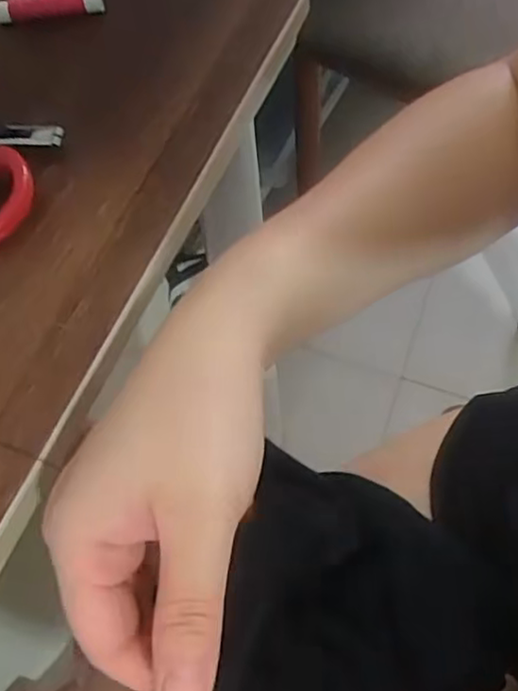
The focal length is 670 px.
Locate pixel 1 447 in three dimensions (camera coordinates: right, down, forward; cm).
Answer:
(-9.3, 3.7, 25.2)

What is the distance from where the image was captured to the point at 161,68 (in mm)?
347

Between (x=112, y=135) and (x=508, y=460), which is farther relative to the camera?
(x=508, y=460)

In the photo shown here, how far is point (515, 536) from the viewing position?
1.202ft

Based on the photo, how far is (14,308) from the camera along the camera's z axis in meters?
0.282

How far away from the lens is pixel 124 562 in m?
0.216

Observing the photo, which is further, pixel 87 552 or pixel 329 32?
pixel 329 32

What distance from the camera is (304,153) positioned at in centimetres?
113.1

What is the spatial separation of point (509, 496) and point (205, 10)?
321 mm

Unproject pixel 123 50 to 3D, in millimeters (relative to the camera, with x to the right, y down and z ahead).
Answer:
(-71, -155, 349)

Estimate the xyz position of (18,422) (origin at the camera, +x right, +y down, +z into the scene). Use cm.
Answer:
(-8.9, 2.8, 25.7)

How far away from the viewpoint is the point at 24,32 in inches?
14.09

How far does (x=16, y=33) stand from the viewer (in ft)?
1.175

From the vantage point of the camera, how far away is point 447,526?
37.9 centimetres

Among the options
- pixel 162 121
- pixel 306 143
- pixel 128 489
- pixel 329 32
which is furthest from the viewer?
pixel 306 143

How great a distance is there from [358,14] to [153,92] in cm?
56.3

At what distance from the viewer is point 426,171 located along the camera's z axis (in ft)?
0.944

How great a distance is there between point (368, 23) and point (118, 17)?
1.761ft

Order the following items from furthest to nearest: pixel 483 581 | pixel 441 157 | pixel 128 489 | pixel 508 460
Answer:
pixel 508 460
pixel 483 581
pixel 441 157
pixel 128 489

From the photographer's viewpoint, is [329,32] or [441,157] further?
[329,32]

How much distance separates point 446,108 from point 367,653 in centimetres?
27.8

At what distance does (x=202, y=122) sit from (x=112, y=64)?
0.064m

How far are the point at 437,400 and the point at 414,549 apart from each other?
0.652 meters
